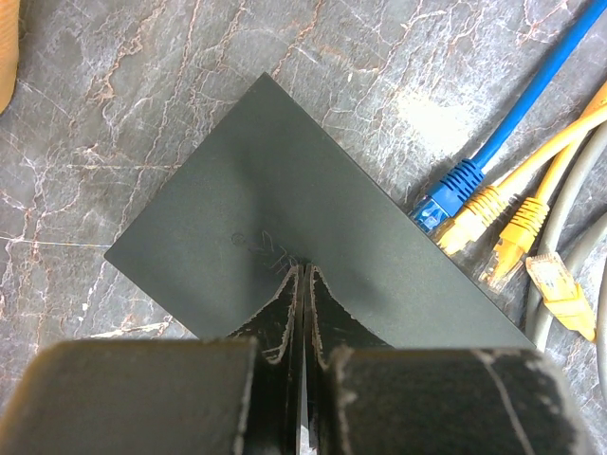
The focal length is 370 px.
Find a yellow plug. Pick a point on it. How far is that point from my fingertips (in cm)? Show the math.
Where the fingertips would meet: pixel (304, 275), depth ≈ 14.9 cm
Yellow plug: pixel (462, 229), depth ≈ 15.5 cm
Forward = object depth - fingertip depth = 15.5 - 14.9 = 0.6 cm
Right of the fingertips ≈ 6.6 cm
Down from the fingertips ≈ -1.8 cm
Total distance = √(forward² + right² + down²) = √(0.6² + 6.6² + (-1.8)²) = 6.9 cm
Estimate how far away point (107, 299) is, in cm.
18.5
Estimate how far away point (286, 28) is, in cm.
15.4
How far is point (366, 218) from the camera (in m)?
0.152
